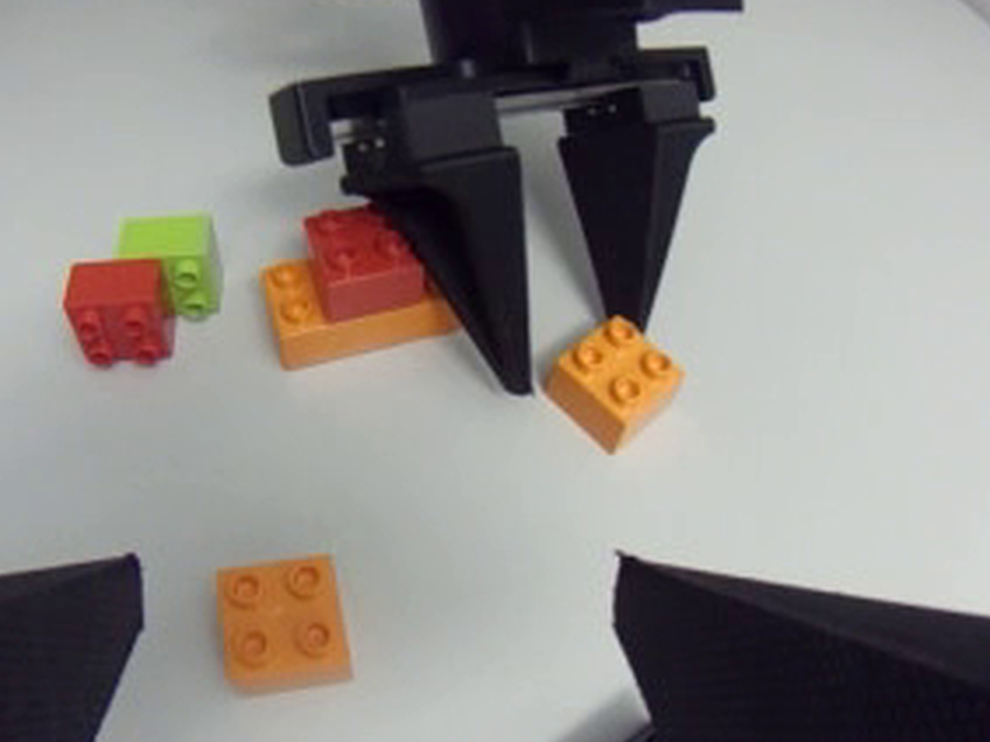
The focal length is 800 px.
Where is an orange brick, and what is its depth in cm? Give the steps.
Position in the image: (274, 600)
Endpoints: (220, 633), (342, 616)
Apparent size = √((342 − 220)² + (633 − 616)²) = 123 px
Actual size ≈ 3.2 cm
Distance from the camera = focal length × actual size / apparent size = 800 × 3.2 / 123 = 20.8 cm
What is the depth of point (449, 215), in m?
0.24
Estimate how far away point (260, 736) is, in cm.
19.6
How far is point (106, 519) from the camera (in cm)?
23.2
